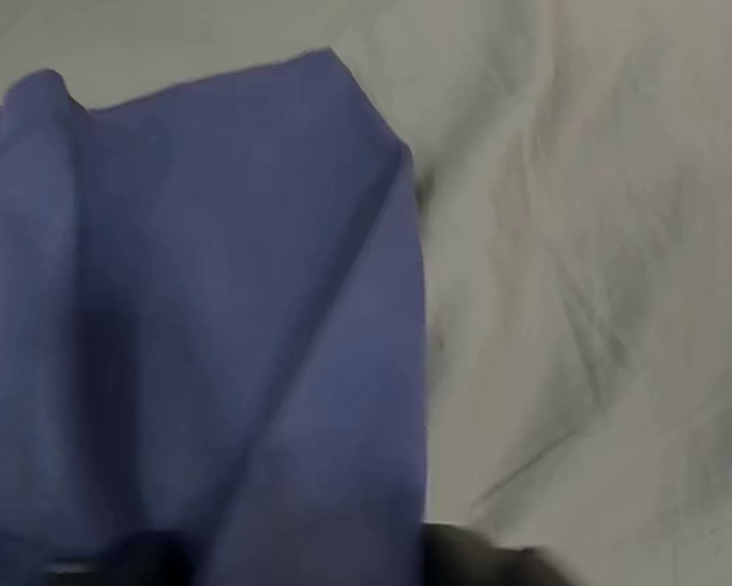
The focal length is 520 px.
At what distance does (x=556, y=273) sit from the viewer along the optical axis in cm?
14.3

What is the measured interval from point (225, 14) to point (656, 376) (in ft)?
0.708

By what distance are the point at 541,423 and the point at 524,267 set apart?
0.045m

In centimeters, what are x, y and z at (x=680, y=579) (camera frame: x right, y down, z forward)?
(8.2, 7.0, 10.3)

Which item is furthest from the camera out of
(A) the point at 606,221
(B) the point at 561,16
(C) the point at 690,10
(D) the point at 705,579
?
(C) the point at 690,10

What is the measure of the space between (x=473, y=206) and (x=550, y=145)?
0.044 metres

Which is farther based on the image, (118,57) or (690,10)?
(690,10)

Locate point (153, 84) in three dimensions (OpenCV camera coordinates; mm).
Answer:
(-79, -81, 176)

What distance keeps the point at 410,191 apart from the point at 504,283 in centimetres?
3.9

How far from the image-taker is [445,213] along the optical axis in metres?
0.150

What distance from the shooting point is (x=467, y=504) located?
11.1cm

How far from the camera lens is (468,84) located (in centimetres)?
18.2

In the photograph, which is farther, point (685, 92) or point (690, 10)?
point (690, 10)

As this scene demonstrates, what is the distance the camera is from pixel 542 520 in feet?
0.361

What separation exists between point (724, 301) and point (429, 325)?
0.101m

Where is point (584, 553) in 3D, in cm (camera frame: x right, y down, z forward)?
(5.3, 6.0, 10.6)

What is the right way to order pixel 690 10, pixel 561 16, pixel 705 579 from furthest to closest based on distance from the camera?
pixel 690 10, pixel 561 16, pixel 705 579

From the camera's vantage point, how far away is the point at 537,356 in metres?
0.130

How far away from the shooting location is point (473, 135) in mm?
168

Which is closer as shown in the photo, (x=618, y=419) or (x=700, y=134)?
(x=618, y=419)

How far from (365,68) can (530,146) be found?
6.7 cm

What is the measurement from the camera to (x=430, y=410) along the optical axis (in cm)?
12.1

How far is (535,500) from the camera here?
11.2 cm
